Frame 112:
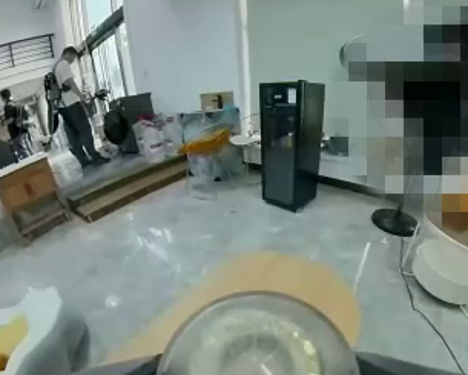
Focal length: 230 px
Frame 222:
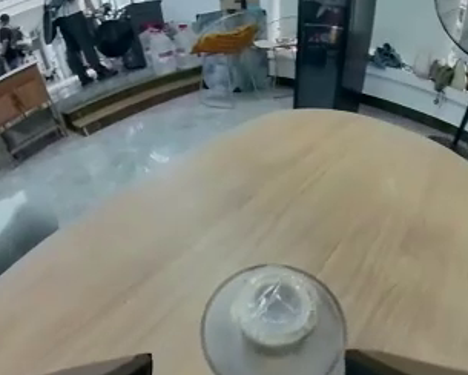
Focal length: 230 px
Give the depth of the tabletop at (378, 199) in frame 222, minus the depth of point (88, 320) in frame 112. -0.88 m
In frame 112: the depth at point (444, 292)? 0.91 m
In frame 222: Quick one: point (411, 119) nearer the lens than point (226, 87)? yes
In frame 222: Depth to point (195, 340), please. 0.15 m
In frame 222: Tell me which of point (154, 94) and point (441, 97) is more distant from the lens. point (154, 94)
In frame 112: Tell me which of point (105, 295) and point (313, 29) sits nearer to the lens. point (105, 295)
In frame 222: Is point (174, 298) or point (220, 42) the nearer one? point (174, 298)
